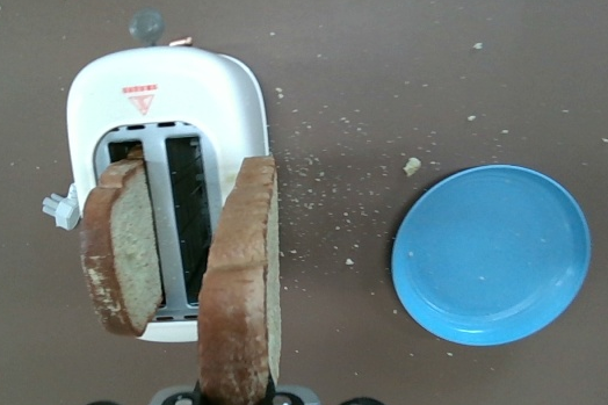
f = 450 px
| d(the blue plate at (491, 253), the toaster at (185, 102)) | 363 mm |
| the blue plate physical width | 198 mm |
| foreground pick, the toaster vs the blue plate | the toaster |
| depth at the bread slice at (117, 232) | 267 mm |
